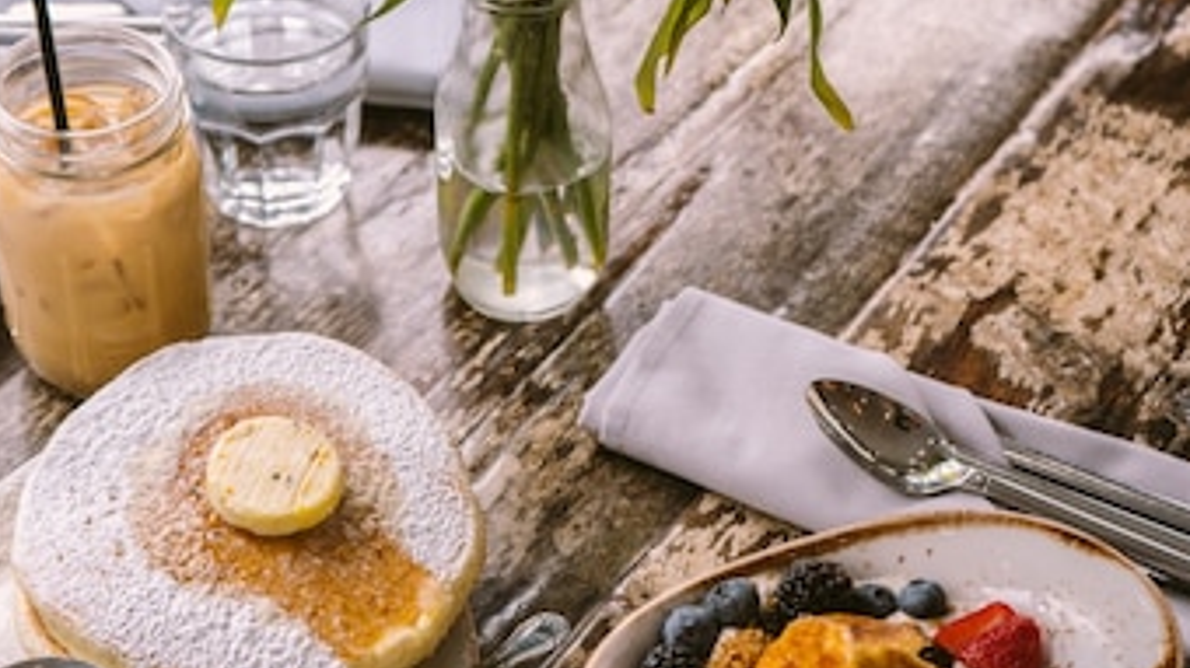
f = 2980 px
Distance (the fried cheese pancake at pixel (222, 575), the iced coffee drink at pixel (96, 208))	16 centimeters
